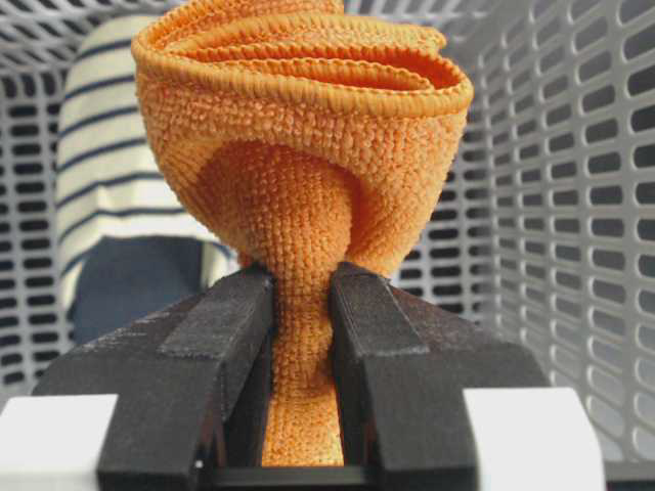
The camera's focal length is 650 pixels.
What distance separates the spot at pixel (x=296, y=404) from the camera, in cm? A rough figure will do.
15 centimeters
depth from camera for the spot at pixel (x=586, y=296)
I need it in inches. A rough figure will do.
13 inches
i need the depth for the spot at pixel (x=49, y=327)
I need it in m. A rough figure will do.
0.46 meters
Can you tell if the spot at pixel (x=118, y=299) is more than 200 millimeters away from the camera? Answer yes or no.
yes
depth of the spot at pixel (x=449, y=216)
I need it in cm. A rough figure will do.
47 centimeters
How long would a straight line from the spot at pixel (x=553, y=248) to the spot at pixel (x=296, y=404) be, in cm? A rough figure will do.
27 centimeters
